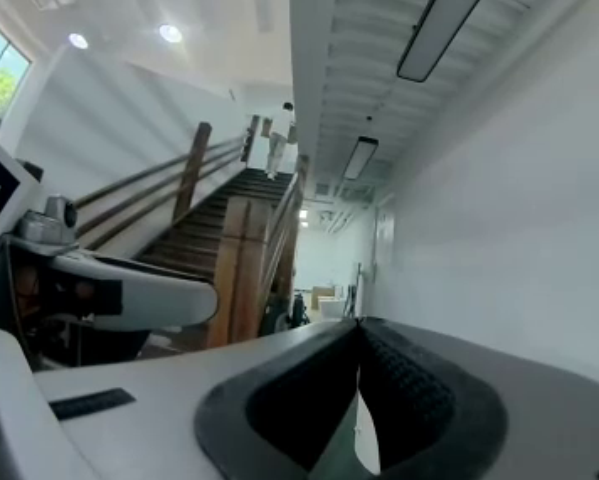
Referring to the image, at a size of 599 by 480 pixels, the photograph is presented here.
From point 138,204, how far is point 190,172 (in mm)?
973

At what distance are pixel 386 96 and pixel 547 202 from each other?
1762 mm

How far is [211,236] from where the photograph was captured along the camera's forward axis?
2.90 metres

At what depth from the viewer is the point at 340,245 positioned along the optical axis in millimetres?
4683

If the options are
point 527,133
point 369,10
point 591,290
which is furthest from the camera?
point 369,10

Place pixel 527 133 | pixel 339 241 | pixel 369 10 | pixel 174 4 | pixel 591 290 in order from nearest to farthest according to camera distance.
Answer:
pixel 591 290 < pixel 527 133 < pixel 369 10 < pixel 174 4 < pixel 339 241

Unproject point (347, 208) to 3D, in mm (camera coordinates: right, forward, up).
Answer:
(867, 4562, 576)

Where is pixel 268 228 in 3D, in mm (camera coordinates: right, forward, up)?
(-122, 1008, 44)

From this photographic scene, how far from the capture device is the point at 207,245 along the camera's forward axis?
2821mm

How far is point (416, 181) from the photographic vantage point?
2.55 meters

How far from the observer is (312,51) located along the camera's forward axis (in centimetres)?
144.9

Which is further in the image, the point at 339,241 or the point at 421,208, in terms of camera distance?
the point at 339,241

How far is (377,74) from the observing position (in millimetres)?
1760

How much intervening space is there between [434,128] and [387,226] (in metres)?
1.68

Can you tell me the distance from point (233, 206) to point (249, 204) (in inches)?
2.64

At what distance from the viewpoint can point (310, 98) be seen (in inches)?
80.75

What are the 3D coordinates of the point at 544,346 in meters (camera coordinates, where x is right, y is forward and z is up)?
(1.040, 0.790, -0.548)

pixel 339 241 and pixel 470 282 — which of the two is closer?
pixel 470 282

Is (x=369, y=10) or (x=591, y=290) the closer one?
(x=591, y=290)

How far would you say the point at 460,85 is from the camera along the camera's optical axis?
1580 millimetres

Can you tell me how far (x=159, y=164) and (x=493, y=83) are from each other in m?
3.24

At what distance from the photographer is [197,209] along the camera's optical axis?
131.96 inches

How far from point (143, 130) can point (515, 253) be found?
3.19 metres
